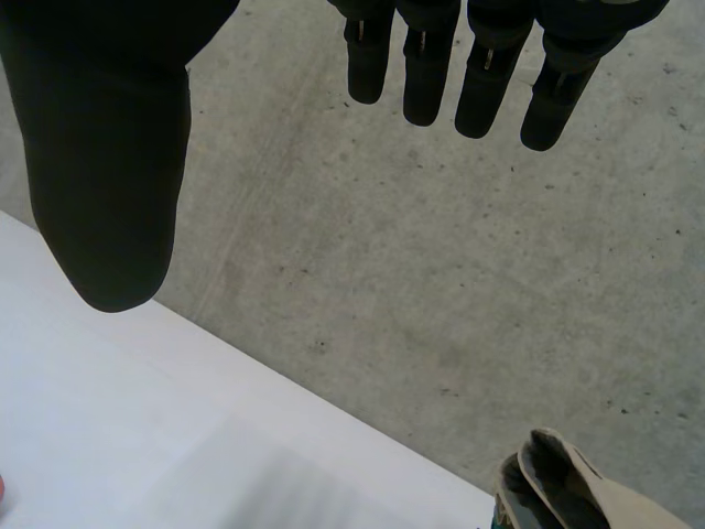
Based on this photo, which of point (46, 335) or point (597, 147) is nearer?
point (46, 335)

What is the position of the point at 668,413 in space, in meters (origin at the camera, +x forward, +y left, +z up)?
(0.609, -0.453, -0.217)

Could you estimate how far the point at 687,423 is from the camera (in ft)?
1.988

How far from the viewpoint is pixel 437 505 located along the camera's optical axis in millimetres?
561

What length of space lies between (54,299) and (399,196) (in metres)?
0.496

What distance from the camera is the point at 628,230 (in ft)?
1.984

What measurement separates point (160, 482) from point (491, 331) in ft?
1.550

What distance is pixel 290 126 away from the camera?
26.80 inches

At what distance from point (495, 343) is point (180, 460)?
0.451 meters

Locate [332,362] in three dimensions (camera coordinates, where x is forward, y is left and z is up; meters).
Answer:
(0.691, 0.026, -0.161)

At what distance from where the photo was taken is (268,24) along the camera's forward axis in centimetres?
67.7

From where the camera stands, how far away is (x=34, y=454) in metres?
0.339

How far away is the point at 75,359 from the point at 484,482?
1.929 ft

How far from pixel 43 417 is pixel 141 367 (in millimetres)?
148

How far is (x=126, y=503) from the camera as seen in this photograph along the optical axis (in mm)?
340

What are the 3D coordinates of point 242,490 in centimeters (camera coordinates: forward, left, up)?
(41.5, 10.2, -22.2)

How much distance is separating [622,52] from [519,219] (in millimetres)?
265

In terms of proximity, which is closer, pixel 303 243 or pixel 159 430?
pixel 159 430

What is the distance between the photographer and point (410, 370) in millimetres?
670

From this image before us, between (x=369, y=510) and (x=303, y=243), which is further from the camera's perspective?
(x=303, y=243)

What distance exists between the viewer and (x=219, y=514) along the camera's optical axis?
37.6 cm
